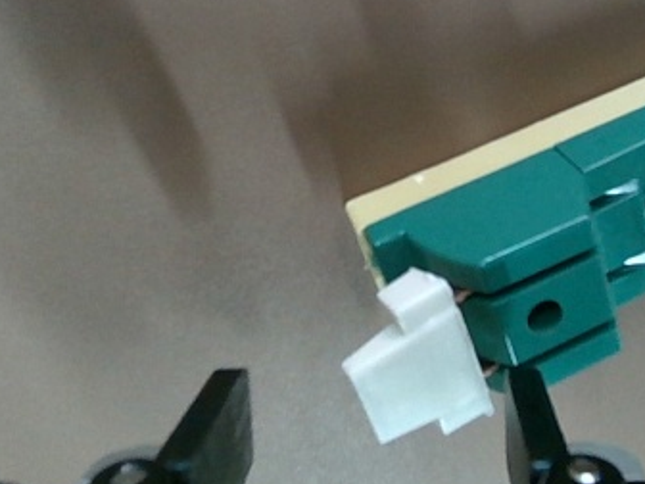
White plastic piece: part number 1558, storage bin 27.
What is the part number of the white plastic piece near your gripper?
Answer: The white plastic piece has part number 1558.
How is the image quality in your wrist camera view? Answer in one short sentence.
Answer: The image is somewhat soft and grainy, with blurry shadows on the surface.
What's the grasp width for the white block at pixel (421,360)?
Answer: Just about 2.6 cm.
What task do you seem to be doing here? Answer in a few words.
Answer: Handling a small connector part
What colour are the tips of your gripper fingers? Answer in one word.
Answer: Black
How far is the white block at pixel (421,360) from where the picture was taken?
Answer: 15.3 cm, roughly.
